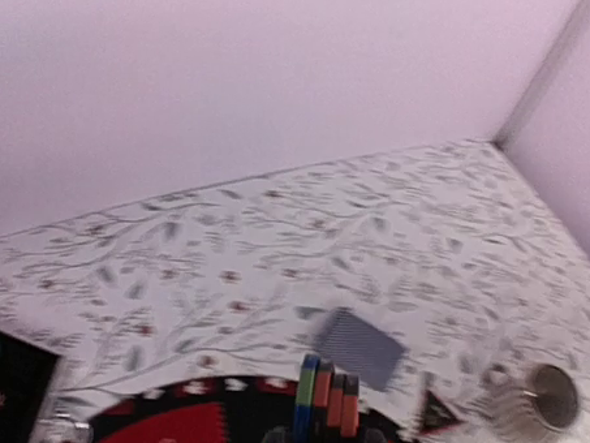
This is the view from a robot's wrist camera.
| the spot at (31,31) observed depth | 31.8 centimetres |
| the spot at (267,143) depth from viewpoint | 58.3 centimetres |
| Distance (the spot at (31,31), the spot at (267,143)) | 33.5 centimetres |
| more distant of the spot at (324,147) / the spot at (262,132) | the spot at (324,147) |
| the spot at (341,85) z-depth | 55.8 centimetres |
